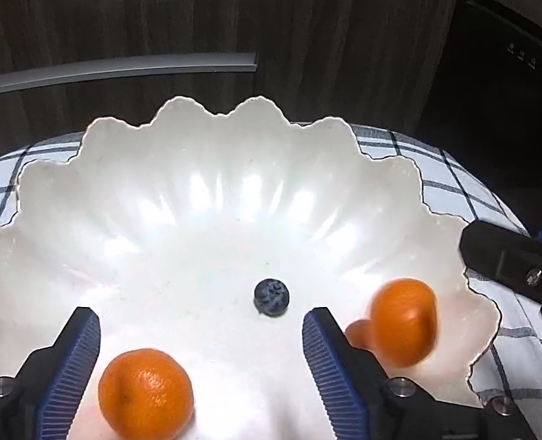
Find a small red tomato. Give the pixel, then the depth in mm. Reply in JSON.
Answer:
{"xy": [359, 331], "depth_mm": 209}

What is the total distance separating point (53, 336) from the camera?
173 mm

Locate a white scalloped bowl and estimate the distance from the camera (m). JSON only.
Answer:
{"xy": [206, 192], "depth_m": 0.276}

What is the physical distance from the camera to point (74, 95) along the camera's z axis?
23.50 inches

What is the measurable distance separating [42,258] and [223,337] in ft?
0.38

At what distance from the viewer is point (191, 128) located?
0.27 m

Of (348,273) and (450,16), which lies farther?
(450,16)

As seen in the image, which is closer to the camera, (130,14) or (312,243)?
(312,243)

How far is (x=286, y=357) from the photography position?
0.21 metres

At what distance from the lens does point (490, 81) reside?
1.911 feet

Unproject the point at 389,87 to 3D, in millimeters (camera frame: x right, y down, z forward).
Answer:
(273, -289, 782)

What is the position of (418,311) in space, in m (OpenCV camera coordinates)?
(0.075, 0.045, 0.174)

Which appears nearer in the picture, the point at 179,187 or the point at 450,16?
the point at 179,187

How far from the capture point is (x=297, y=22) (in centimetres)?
62.4

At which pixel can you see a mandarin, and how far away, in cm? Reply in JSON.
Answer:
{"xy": [146, 396], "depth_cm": 14.3}

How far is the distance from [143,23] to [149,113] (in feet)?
0.60

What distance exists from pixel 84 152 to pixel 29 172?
0.04 m

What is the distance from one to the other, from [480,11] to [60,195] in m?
0.74

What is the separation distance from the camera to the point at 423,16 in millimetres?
665

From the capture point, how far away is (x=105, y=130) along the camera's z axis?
0.23m

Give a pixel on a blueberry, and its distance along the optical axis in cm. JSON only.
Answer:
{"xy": [271, 296], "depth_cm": 21.8}
